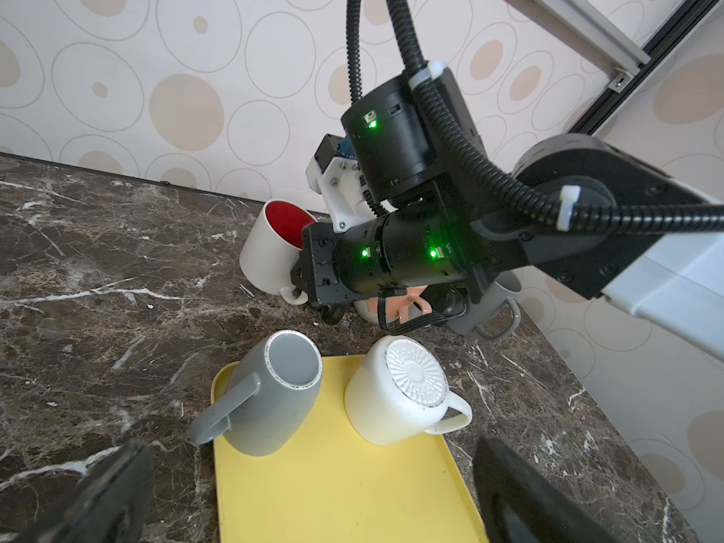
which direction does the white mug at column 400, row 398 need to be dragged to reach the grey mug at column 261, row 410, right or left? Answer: left
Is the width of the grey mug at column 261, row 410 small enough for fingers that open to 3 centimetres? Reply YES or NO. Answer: NO
